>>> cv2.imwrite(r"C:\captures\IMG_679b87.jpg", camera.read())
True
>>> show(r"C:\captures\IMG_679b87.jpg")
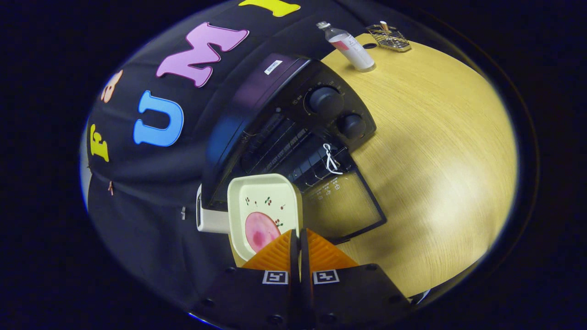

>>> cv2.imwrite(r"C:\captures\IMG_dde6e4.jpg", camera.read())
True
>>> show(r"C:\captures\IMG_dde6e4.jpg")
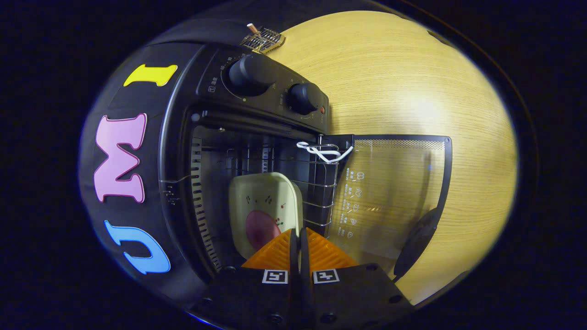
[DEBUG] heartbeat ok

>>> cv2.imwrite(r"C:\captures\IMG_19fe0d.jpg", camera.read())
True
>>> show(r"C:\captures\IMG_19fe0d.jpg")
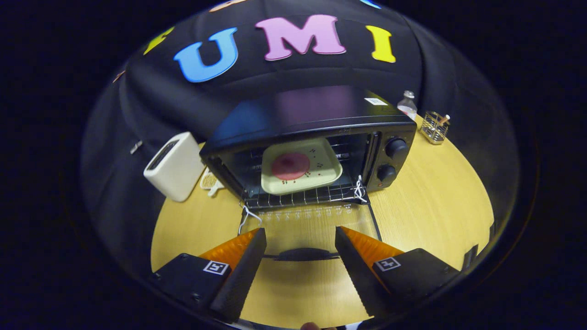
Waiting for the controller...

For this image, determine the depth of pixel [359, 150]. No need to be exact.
24 cm from the camera.
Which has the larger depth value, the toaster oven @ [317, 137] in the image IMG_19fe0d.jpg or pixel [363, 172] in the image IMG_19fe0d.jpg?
pixel [363, 172] in the image IMG_19fe0d.jpg
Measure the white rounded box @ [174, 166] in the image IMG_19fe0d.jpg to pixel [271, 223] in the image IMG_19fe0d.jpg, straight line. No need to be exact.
Just about 32 cm.
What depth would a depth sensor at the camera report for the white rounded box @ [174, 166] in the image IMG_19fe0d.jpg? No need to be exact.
I'd estimate 31 cm.
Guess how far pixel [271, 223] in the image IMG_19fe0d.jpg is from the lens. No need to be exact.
That's 28 cm.
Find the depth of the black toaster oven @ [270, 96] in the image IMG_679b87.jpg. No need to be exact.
I'd estimate 13 cm.
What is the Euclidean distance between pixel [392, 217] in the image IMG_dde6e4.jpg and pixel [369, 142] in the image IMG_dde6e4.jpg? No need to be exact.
About 11 cm, straight-line.
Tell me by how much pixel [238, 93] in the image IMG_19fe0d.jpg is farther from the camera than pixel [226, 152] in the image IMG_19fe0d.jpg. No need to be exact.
It's 33 cm farther away.
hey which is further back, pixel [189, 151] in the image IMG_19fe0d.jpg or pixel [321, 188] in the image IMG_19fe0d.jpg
My answer is pixel [189, 151] in the image IMG_19fe0d.jpg.
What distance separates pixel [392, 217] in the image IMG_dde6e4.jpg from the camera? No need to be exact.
I'd estimate 15 cm.
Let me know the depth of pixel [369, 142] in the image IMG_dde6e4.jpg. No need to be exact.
Maybe 17 cm.
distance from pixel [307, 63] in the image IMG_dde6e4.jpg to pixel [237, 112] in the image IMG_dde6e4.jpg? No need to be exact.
Roughly 24 cm.
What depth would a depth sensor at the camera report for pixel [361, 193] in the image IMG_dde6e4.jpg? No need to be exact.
Looks like 17 cm.
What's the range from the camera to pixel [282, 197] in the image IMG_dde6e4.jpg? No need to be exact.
I'd say 16 cm.
